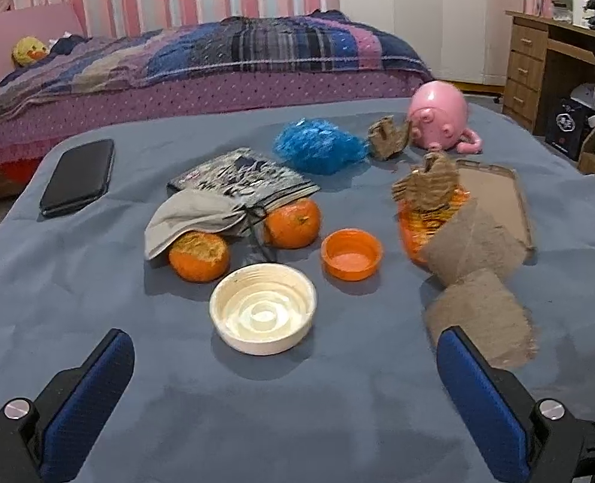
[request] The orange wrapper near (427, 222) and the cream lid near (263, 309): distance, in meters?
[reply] 0.156 m.
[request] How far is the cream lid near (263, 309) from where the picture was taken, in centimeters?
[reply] 22.2 cm.
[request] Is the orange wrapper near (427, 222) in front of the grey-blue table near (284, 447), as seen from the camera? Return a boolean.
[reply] False
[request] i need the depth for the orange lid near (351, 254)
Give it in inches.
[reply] 10.4 in.
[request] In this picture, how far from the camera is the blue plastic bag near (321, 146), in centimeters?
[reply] 35.3 cm.
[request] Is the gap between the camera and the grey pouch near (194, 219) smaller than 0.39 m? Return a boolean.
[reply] True
